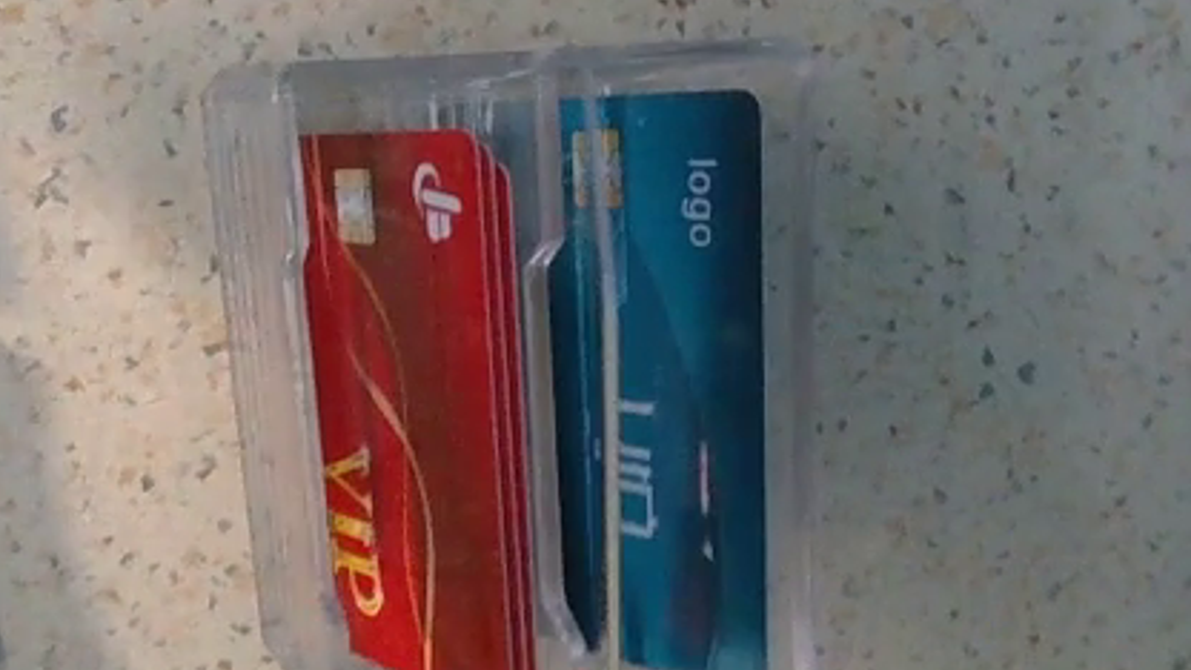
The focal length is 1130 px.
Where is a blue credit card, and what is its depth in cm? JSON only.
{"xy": [679, 176], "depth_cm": 14.7}
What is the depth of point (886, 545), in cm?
22.2
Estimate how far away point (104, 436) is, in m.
0.195
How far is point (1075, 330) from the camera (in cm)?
21.8
